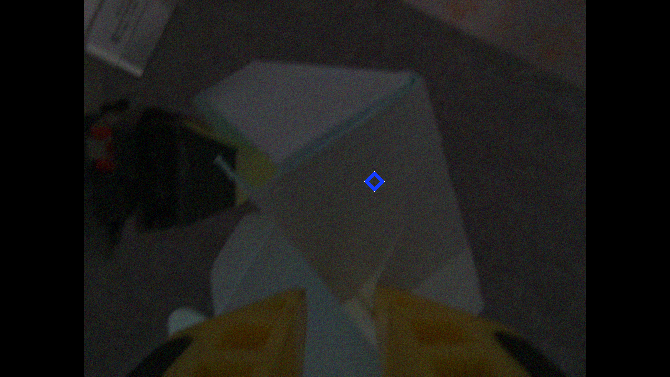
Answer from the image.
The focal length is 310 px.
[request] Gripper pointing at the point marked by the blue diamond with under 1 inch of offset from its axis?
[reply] no
